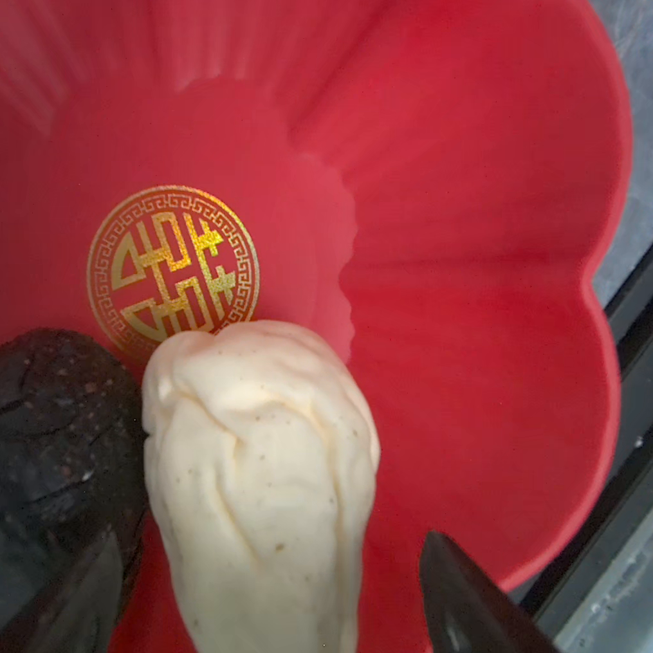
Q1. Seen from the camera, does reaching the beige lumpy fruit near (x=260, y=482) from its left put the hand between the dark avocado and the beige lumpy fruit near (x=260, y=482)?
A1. yes

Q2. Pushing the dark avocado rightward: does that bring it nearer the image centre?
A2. yes

